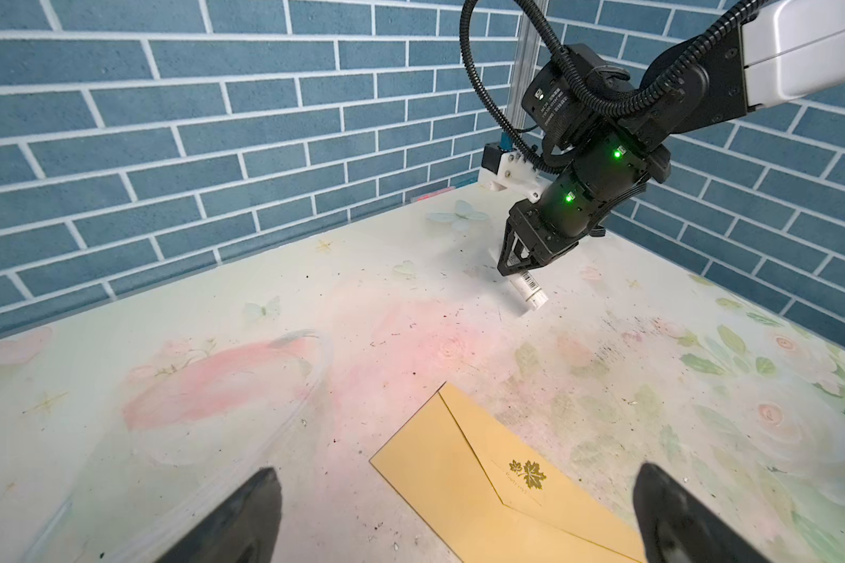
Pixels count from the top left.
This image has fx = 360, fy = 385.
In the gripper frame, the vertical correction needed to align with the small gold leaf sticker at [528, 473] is 21.3 cm down.
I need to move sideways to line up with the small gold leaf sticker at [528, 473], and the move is 7.1 cm right.
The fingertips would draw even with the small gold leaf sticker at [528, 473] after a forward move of 15.6 cm.
